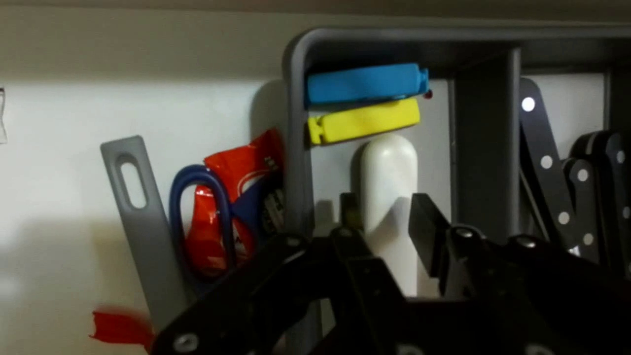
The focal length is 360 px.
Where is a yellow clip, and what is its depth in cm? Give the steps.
Pixel: (366, 121)
Opposite edges: (361, 107), (366, 136)
Apparent size = √((366 - 361)² + (136 - 107)²) = 29 px
Physical size ≈ 1.5 cm
Depth = focal length · physical size / apparent size = 360 · 1.5 / 29 = 18.6 cm
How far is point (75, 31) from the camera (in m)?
0.176
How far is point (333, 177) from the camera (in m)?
0.195
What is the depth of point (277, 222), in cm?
19.2
